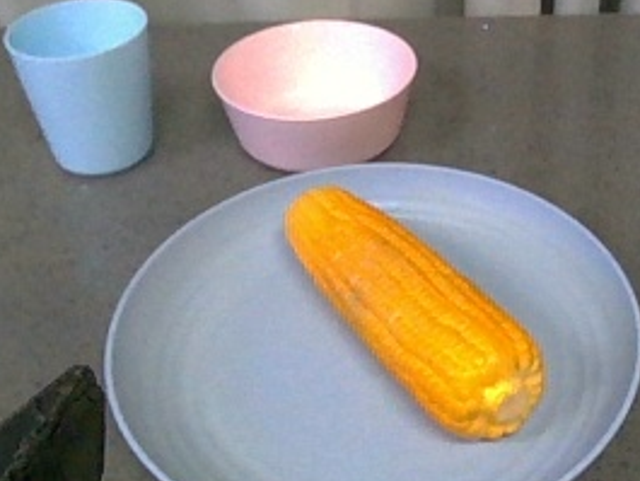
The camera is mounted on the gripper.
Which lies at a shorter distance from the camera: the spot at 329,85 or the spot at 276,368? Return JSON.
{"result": "spot at 276,368"}
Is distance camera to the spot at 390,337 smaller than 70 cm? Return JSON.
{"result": true}
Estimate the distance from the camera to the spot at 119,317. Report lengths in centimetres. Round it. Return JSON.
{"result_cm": 42}
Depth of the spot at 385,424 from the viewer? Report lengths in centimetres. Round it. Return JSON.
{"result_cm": 40}
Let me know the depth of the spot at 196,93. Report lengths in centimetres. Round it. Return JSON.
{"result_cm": 65}
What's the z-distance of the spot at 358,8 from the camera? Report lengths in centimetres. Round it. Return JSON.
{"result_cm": 71}
